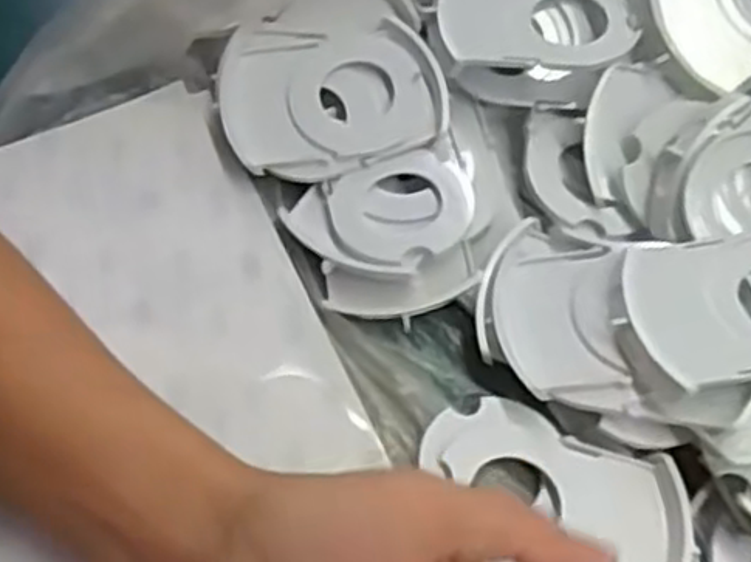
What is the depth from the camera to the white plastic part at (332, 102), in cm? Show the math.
Opposite edges: (216, 100), (447, 102)
Real size parallel to the image plane ≈ 9.3 cm
Size in the image = sqrt((447 - 216)^2 + (102 - 100)^2) = 231 px
Focal length ≈ 970 px
Depth = focal length * real size / size in the image = 970 * 9.3 / 231 = 39.1 cm
